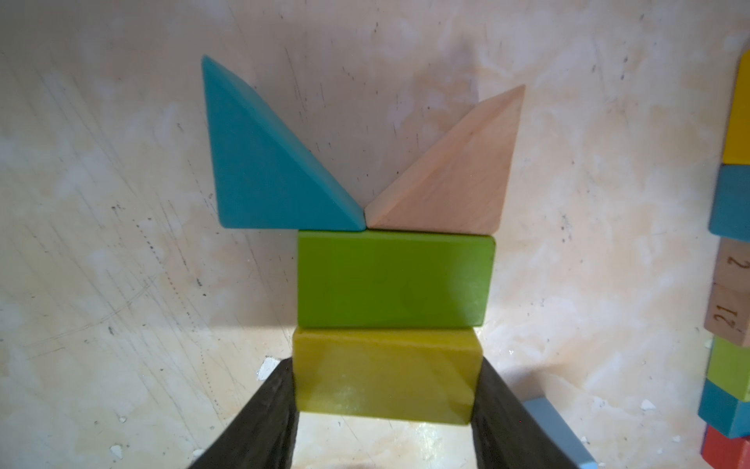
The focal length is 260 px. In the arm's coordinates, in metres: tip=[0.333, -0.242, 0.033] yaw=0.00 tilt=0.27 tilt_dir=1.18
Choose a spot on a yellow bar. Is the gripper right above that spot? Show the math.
Yellow bar: pixel (385, 352)
Where the gripper would land: (378, 372)
Error right in the picture ≈ 0.001 m
Error up in the picture ≈ 0.018 m
Picture right, in the arm's axes = (cos(yaw), sin(yaw)) = (cos(0.00), sin(0.00)) = (1.000, 0.000)
Picture up, in the arm's axes = (-sin(yaw), cos(yaw)) = (0.000, 1.000)
Move = error right × picture right + error up × picture up = 0.001 × (1.000, 0.000) + 0.018 × (0.000, 1.000) = (0.001, 0.018) m
New position = tip + move = (0.333, -0.242) + (0.001, 0.018) = (0.334, -0.224) m
Distance to move = √(0.001² + 0.018²) = 0.018 m
Lined up (within 0.02 m)? 0.018 < 0.02, so yes
